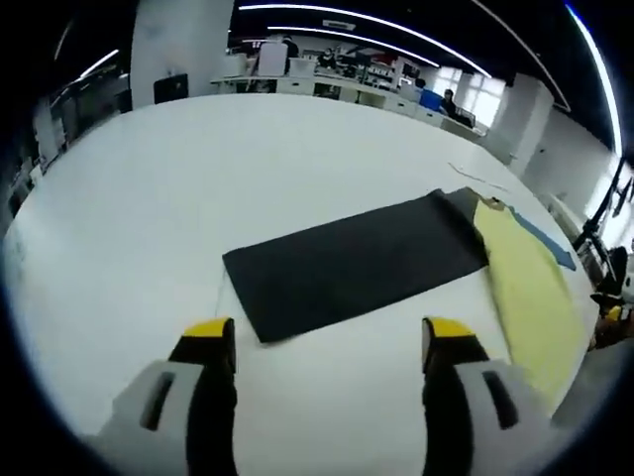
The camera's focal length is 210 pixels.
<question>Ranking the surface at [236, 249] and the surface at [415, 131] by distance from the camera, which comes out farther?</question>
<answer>The surface at [415, 131].</answer>
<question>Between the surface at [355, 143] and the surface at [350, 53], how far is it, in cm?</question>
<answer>About 581.0 cm.</answer>
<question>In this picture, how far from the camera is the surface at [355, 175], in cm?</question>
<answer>About 31.2 cm.</answer>
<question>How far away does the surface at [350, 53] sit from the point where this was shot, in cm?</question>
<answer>About 399.1 cm.</answer>
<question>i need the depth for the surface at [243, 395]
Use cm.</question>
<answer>About 9.6 cm.</answer>
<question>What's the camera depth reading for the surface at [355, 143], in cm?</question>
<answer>About 41.9 cm.</answer>
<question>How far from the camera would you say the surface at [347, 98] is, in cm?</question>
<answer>About 391.5 cm.</answer>
